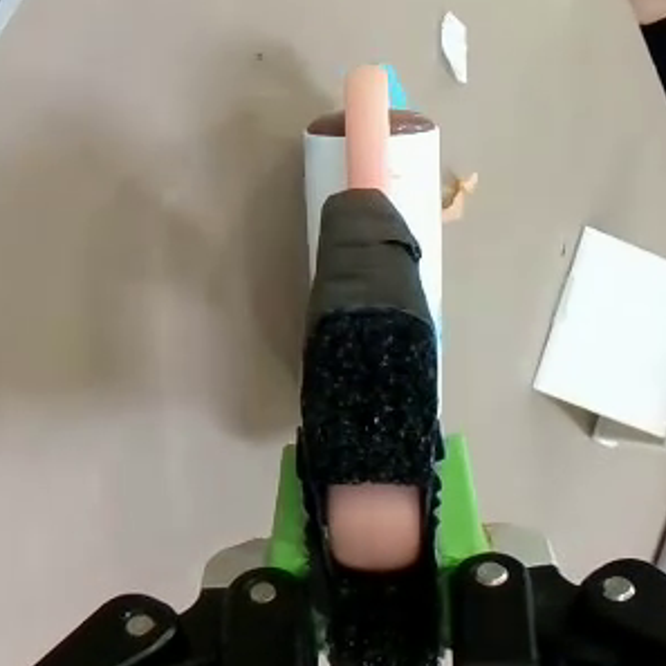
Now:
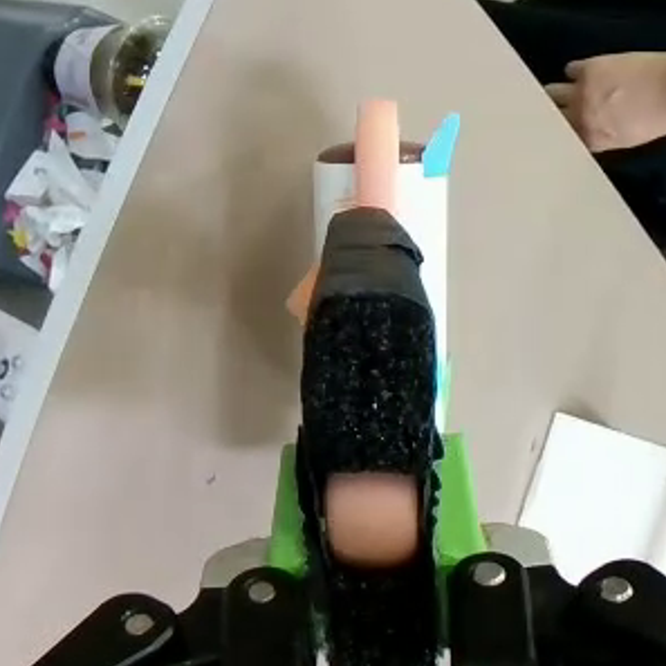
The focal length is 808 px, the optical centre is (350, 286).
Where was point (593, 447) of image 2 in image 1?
[621, 263]
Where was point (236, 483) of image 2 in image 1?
[274, 77]
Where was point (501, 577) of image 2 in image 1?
on the gripper
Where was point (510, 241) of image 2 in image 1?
out of view
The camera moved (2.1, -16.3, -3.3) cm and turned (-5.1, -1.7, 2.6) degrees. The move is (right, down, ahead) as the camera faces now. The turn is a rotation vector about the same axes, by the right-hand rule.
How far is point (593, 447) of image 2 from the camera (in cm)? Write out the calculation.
In image 1: (621, 263)
Lens distortion: too large to triangulate
Estimated depth ≈ 48.7 cm
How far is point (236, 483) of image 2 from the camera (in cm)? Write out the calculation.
In image 1: (274, 77)
Lens distortion: small
Without the rotation = (274, 77) rotated by (5.1, 1.7, -2.6) degrees = (285, 2)
Shift in y = 2 − 483 = -481 px
Pixels from centre = 2 − 286 = -284 px
Depth = (focal length × move down − pixels from centre × move ahead) ÷ shift = (808 × (-16.3) − (-284) × (-3.3)) ÷ (-481) = (-13170.4 − 937.2) ÷ (-481) = -14107.6 ÷ (-481) = 29.3 cm
